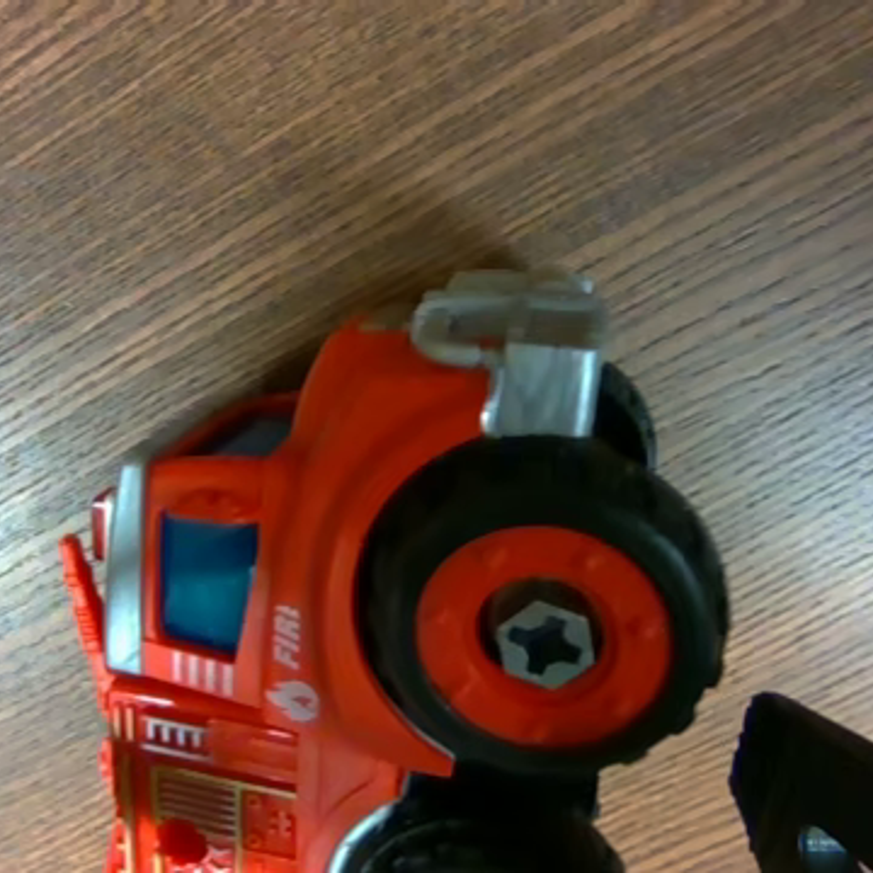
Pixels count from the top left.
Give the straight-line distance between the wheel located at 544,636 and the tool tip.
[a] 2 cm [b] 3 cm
[b]
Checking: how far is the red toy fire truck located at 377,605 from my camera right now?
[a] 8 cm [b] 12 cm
[a]
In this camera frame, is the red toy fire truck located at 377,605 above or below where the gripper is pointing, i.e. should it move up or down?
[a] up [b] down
[a]
